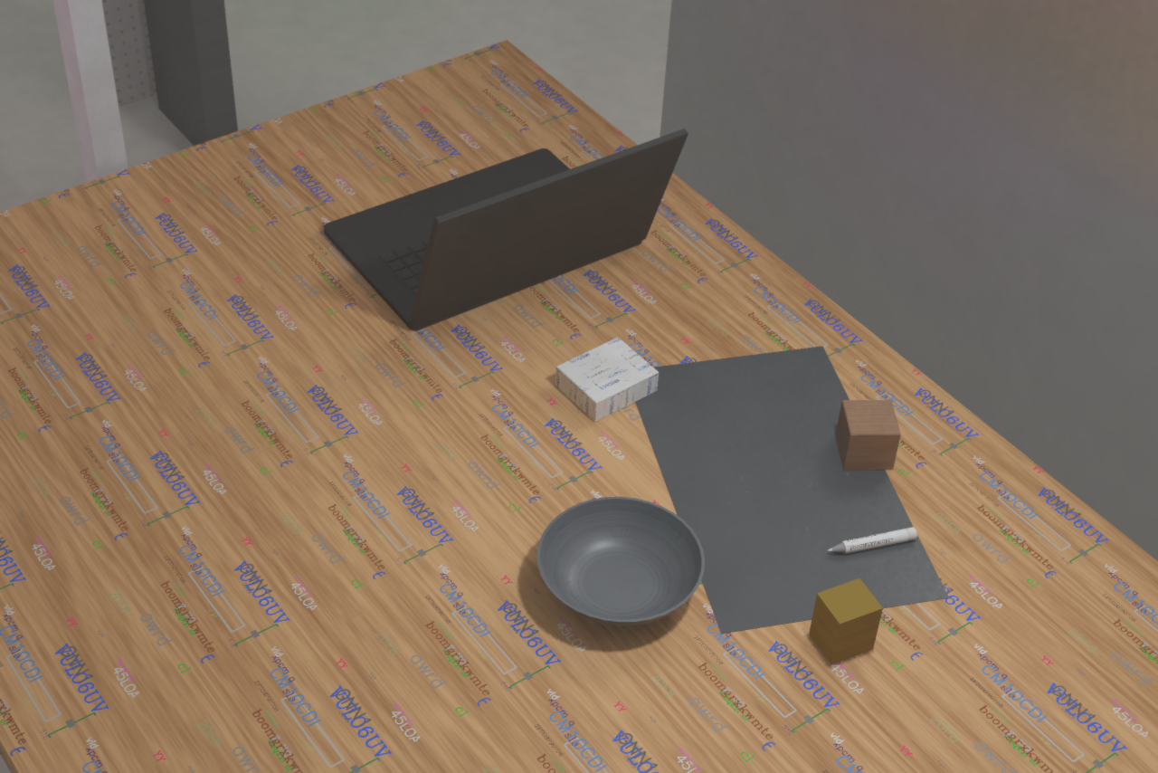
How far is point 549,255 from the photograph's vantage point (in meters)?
2.035

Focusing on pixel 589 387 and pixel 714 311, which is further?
pixel 714 311

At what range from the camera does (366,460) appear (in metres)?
1.852

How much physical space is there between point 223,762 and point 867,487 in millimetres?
717

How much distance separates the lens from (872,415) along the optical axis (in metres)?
1.856

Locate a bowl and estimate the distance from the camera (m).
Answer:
(621,560), 1.757 m

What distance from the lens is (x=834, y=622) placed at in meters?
1.645

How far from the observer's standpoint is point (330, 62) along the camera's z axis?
413.9 centimetres

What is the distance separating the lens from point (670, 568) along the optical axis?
1743 millimetres

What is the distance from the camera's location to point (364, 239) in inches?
83.03

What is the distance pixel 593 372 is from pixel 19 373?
627 mm

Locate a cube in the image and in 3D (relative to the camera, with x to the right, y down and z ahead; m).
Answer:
(868, 434), at (0.300, 0.050, 1.835)

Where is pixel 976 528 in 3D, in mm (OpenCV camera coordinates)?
(408, 145, 1816)

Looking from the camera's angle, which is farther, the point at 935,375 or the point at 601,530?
the point at 935,375

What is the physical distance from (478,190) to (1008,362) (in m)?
0.736

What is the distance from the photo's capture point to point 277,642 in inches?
65.68

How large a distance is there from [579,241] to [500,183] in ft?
0.670

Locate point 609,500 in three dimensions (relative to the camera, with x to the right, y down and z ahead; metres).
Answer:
(0.030, 0.114, 1.768)

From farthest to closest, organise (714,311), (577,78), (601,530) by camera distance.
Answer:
(577,78) → (714,311) → (601,530)
